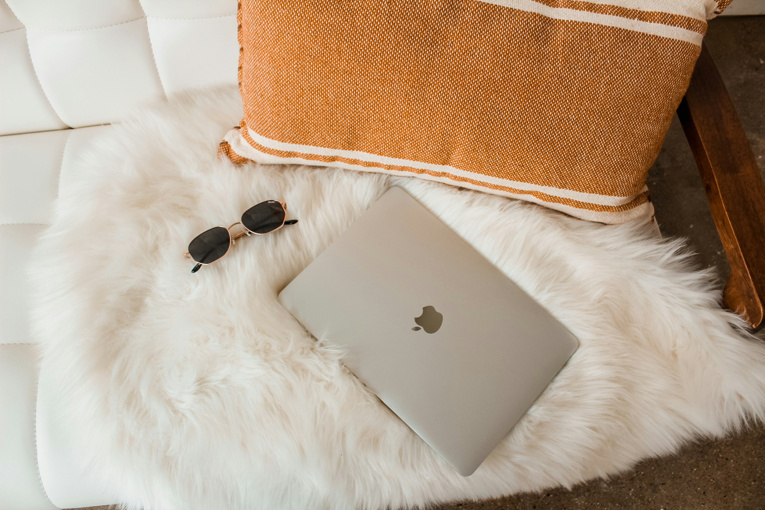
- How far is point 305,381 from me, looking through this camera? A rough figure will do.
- 55 centimeters
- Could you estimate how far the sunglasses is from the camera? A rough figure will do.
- 58 centimeters
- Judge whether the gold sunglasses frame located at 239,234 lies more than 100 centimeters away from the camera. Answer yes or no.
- no
